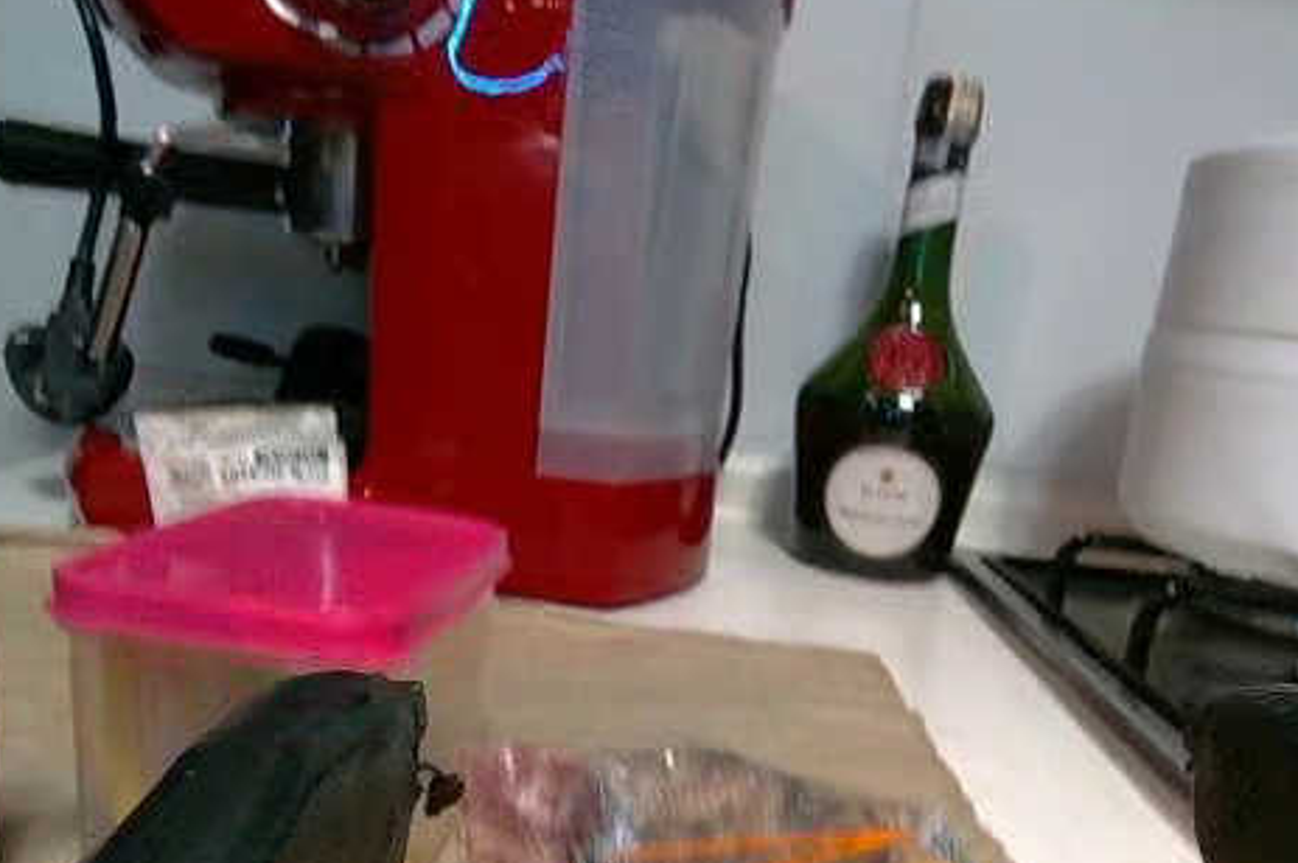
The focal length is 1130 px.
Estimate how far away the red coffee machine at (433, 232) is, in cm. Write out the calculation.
Real size ~ 23.2 cm
Opposite edges: (125, 185), (737, 280)
Size in the image = sqrt((737 - 125)**2 + (280 - 185)**2) = 619 px
Distance = focal length * real size / size in the image = 1130 * 23.2 / 619 = 42.4 cm
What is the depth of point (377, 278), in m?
0.411
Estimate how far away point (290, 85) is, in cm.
40.3
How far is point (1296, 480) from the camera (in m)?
0.430
